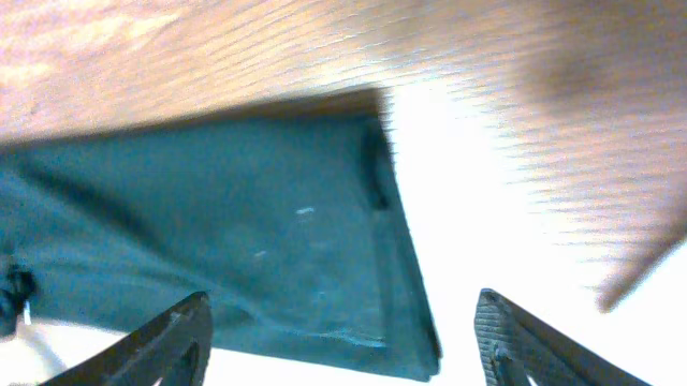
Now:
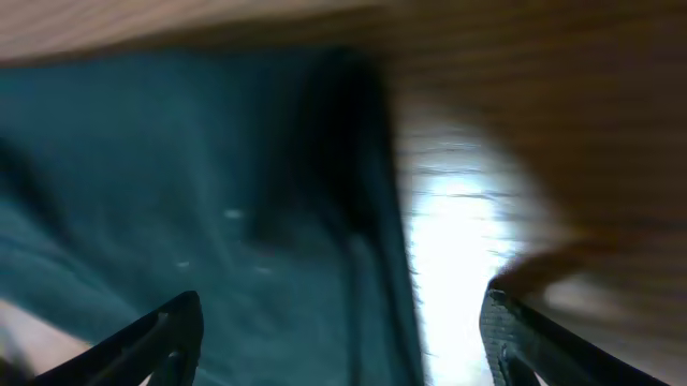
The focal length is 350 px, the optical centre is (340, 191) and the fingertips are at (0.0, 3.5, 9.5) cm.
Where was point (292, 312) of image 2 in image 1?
[342, 268]
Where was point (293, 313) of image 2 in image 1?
[343, 268]
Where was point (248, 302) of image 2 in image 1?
[312, 268]
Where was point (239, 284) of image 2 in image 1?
[306, 257]
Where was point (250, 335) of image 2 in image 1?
[314, 290]
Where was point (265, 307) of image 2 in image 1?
[324, 268]
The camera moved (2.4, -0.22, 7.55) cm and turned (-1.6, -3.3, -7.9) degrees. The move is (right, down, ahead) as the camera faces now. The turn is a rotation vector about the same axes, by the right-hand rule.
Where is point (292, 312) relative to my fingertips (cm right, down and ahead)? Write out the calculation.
In image 1: (342, 268)
Lens distortion: small
Without the rotation = (342, 268) rotated by (1.6, 3.3, 7.9) degrees = (352, 259)
Shift in x = 352 − 292 = 60 px
Pixels from centre = 352 − 340 = 12 px
Depth = (focal length × move right − pixels from centre × move ahead) / shift = (350 × 2.4 − 12 × 7.55) / 60 = (840 − 90.6) / 60 = 749.4 / 60 = 12.5 cm
Right of the camera = (x − centre x) × depth / focal length = (292 − 340) × 12.5 / 350 = -1.7 cm
Down from the camera = (y − centre y) × depth / focal length = (312 − 191) × 12.5 / 350 = 4.3 cm
From the fingertips = (right, down, depth) − fingertips = (-1.7, 4.3, 12.5) − (0.0, 3.5, 9.5) = (-1.7, 0.8, 3.0) cm
Between the fingers? no
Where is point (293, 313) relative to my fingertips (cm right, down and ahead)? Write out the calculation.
In image 1: (343, 268)
Lens distortion: small
Without the rotation = (343, 268) rotated by (1.6, 3.3, 7.9) degrees = (353, 259)
Shift in x = 353 − 293 = 60 px
Pixels from centre = 353 − 340 = 13 px
Depth = (focal length × move right − pixels from centre × move ahead) / shift = (350 × 2.4 − 13 × 7.55) / 60 = (840 − 98.15) / 60 = 741.85 / 60 = 12.4 cm
Right of the camera = (x − centre x) × depth / focal length = (293 − 340) × 12.4 / 350 = -1.7 cm
Down from the camera = (y − centre y) × depth / focal length = (313 − 191) × 12.4 / 350 = 4.3 cm
From the fingertips = (right, down, depth) − fingertips = (-1.7, 4.3, 12.4) − (0.0, 3.5, 9.5) = (-1.7, 0.8, 2.9) cm
Between the fingers? no
